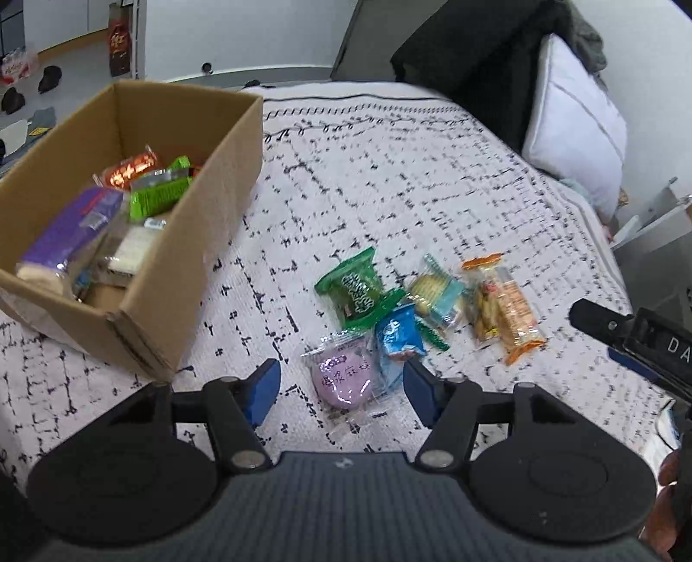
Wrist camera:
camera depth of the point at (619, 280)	37.9 centimeters
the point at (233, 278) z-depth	23.0 centimeters
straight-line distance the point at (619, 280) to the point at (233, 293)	54.9 centimeters
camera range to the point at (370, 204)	30.6 centimeters
